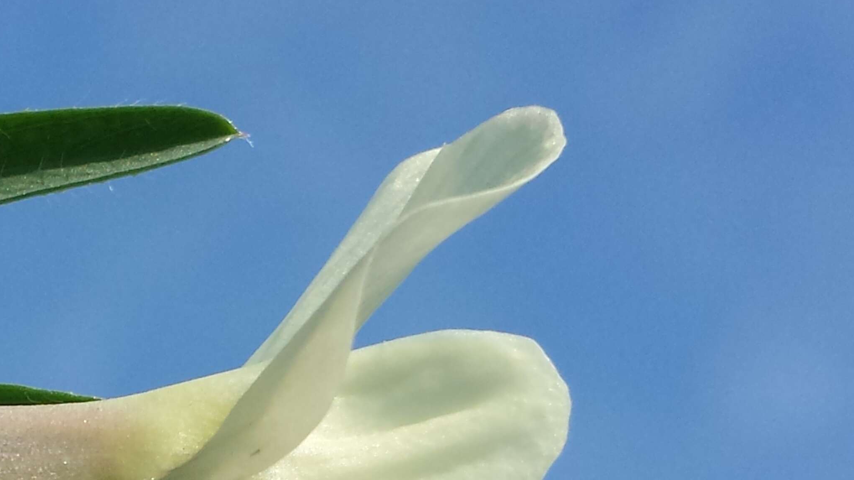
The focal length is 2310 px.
Any idea how far the flower standard petal at pixel (427, 207) is from the pale yellow flower tube at pixel (240, 427)? Tell me briefly.
Answer: About 0.9 centimetres.
How far does the pale yellow flower tube at pixel (240, 427) lie from the point of view of this shot? Tell me briefly.
Answer: It's 6.9 centimetres away.
